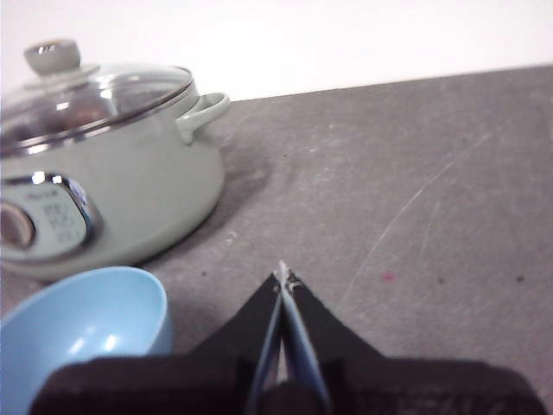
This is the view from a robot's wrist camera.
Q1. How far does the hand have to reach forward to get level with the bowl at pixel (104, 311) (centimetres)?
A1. Approximately 12.5 centimetres.

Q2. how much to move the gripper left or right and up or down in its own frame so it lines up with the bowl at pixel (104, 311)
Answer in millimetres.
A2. It's 131 millimetres left and 104 millimetres down in the gripper's frame.

